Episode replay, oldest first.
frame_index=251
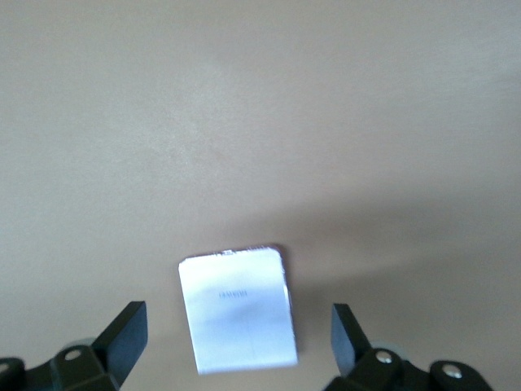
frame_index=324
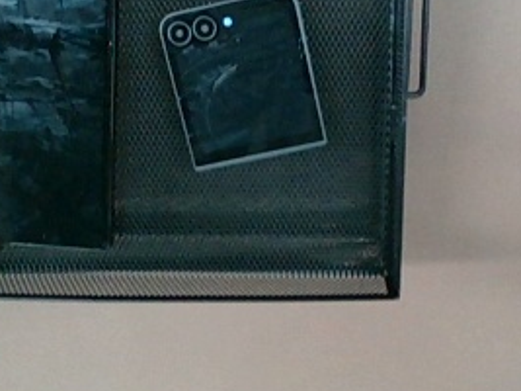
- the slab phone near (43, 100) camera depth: 404 mm
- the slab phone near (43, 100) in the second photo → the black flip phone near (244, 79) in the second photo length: 107 mm
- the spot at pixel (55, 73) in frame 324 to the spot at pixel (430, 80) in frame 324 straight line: 255 mm
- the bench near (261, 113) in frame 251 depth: 234 mm
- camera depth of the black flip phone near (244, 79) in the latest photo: 389 mm
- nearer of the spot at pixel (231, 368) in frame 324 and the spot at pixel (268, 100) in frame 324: The spot at pixel (268, 100) in frame 324
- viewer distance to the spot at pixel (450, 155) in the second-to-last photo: 228 mm
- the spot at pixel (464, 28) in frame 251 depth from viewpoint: 224 mm
